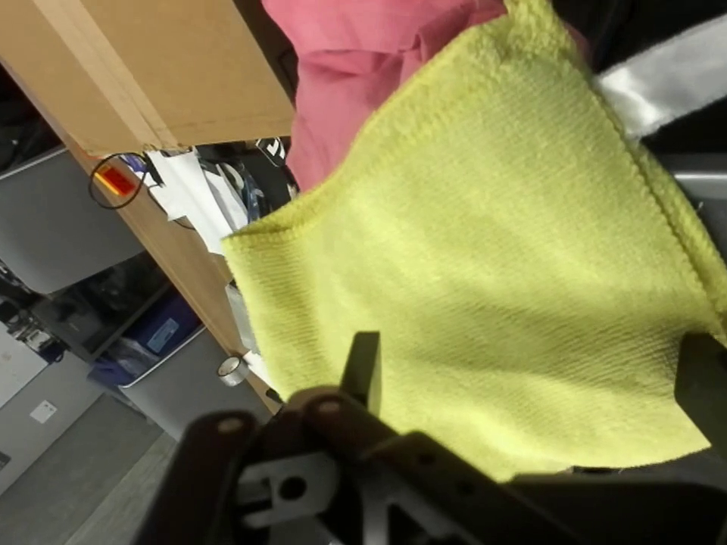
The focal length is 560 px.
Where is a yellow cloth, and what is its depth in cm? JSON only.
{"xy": [496, 239], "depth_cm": 15.8}
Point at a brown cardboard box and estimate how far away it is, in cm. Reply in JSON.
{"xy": [149, 74], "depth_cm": 40.0}
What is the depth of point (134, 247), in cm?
167.5
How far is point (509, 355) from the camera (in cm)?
17.3
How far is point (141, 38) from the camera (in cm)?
37.3
